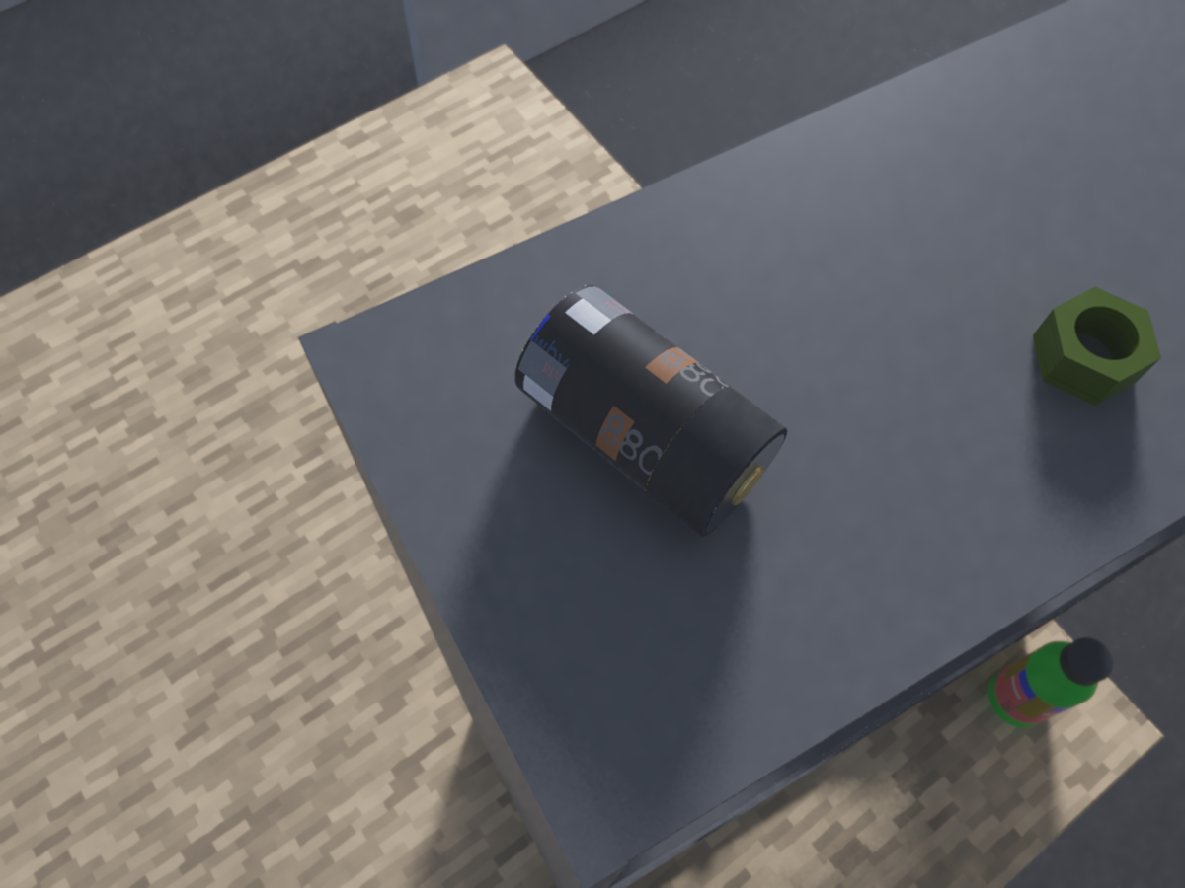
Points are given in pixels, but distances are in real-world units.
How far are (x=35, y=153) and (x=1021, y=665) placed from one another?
201.1cm

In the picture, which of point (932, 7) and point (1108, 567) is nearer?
point (1108, 567)

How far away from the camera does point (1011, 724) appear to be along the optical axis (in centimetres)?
76.8

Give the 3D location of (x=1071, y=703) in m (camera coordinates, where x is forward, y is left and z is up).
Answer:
(0.692, -0.331, -0.180)

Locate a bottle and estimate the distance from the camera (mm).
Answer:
(1049, 681), 691 mm

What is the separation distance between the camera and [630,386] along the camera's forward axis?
23.4cm

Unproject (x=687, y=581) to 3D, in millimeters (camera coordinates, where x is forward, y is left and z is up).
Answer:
(247, -23, -34)

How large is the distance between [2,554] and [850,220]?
77.4 centimetres

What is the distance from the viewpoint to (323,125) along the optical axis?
2.011 metres

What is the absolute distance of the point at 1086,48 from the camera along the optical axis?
330 mm

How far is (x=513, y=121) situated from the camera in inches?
40.46

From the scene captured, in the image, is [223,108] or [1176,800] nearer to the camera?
[1176,800]

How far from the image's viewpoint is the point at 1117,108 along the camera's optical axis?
31.9cm

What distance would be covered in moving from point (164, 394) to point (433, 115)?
1.285 feet

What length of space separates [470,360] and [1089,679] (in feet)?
1.845

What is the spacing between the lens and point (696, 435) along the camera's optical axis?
0.228 m

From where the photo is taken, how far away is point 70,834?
2.367ft

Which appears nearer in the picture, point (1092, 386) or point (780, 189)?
point (1092, 386)

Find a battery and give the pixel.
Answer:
(648,407)
